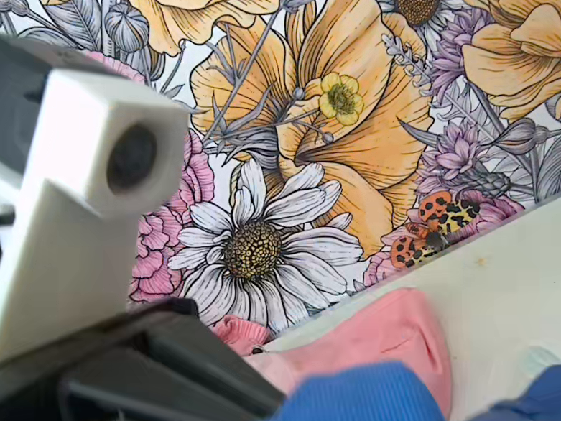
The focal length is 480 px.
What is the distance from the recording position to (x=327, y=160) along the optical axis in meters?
0.692

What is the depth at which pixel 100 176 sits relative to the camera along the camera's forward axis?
0.138 m

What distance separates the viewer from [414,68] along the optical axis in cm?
63.0

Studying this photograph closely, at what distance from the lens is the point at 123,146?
0.142m

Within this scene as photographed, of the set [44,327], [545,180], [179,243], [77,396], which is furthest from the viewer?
[179,243]

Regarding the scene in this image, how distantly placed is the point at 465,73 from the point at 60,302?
0.589m

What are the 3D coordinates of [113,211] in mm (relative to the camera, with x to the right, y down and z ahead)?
(-44, 2, 145)

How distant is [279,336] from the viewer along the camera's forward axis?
2.658ft

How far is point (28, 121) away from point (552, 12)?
2.061ft

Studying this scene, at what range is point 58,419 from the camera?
13.4 centimetres

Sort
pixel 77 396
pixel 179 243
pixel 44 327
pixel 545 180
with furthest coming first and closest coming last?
pixel 179 243 > pixel 545 180 > pixel 44 327 > pixel 77 396

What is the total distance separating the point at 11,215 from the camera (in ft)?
0.468

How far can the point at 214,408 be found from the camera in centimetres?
13.3

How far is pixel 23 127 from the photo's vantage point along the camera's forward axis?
0.138 metres

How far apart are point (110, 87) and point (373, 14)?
1.750 feet

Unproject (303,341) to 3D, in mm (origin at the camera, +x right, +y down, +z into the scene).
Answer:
(37, 194, 737)

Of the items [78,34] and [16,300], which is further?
[78,34]

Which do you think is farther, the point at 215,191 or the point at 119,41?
the point at 215,191

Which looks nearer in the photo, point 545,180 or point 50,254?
point 50,254

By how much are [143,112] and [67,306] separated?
0.060 metres

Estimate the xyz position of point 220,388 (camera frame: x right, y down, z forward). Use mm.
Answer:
(-18, 51, 146)

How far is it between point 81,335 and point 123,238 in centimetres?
3.1

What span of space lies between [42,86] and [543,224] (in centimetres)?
61.6
